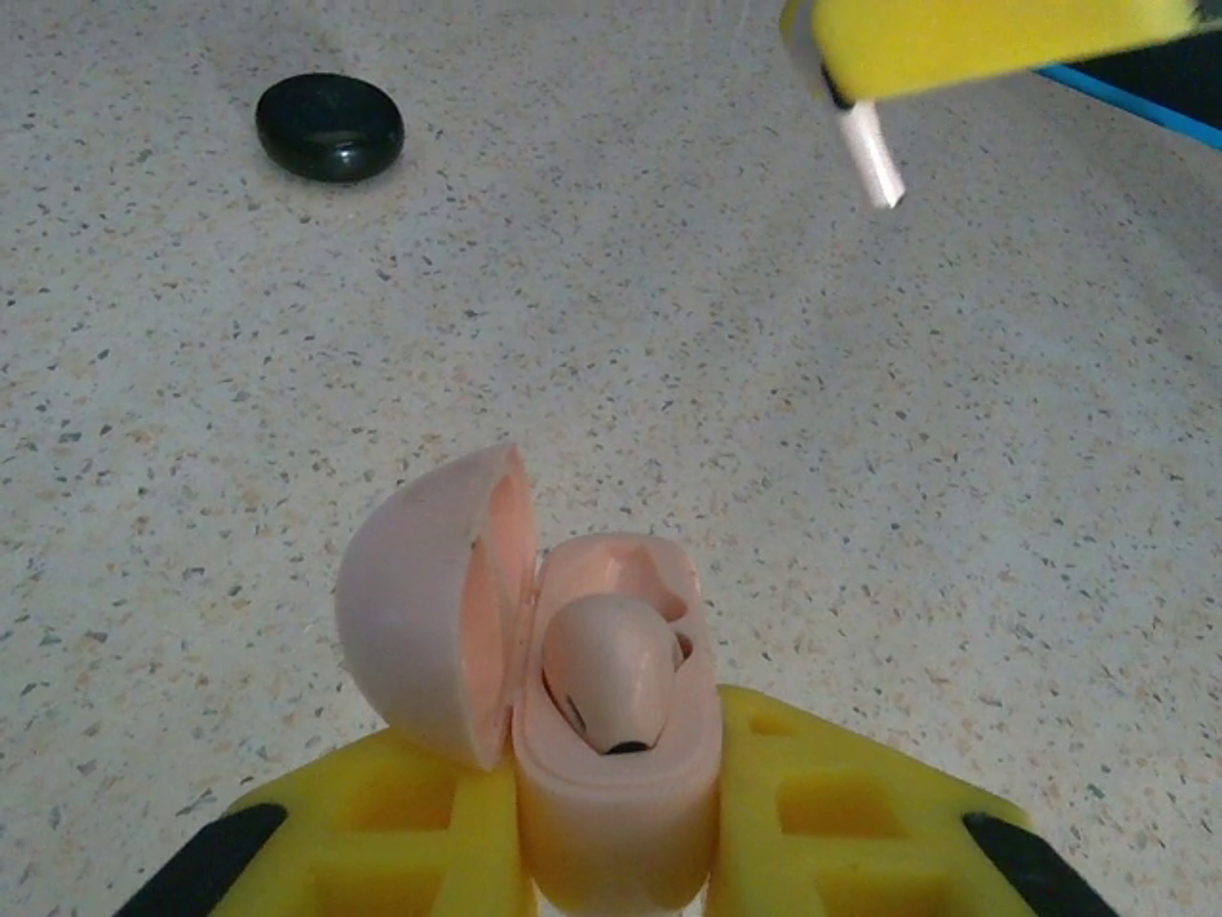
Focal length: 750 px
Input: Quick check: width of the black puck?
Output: 4.8 cm
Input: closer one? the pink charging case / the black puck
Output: the pink charging case
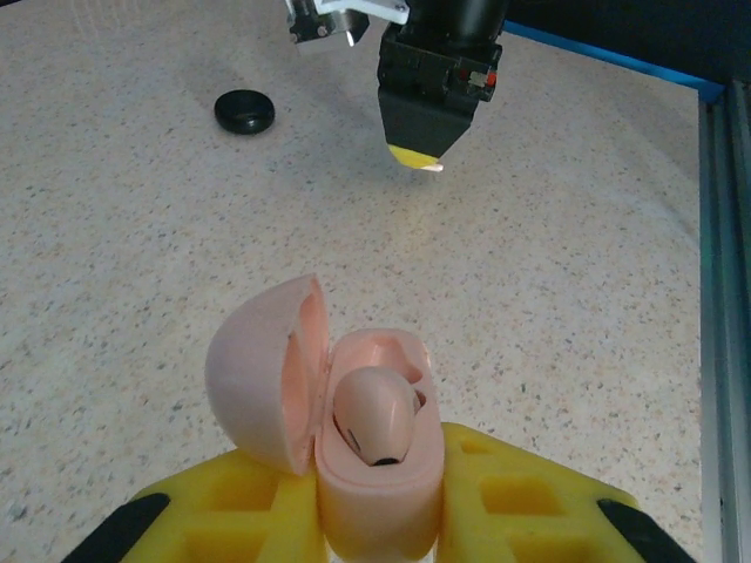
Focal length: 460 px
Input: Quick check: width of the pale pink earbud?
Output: 1.3 cm
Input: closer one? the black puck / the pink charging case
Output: the pink charging case
